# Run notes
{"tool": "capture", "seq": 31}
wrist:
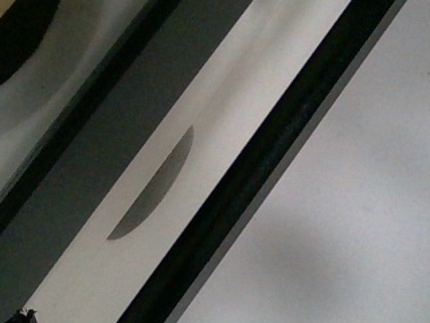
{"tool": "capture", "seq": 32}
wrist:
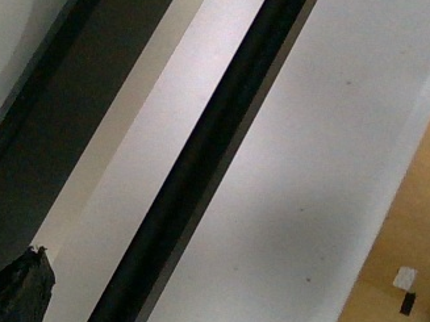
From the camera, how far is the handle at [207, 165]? 102 mm.
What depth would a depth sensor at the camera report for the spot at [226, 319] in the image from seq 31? 255 mm.
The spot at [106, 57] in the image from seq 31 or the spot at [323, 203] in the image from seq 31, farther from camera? The spot at [323, 203] in the image from seq 31.
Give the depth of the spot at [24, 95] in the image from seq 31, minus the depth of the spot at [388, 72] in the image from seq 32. -168 mm.
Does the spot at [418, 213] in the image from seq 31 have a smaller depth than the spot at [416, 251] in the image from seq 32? Yes.
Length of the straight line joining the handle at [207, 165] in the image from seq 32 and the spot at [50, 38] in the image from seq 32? 37 mm.
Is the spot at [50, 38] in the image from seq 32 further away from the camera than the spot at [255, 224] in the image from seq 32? No.
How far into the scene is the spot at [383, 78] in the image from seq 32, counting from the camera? 253 mm.
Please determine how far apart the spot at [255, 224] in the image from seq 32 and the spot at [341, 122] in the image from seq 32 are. 63 mm.
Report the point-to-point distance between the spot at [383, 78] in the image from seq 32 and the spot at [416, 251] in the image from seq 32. 763 mm.
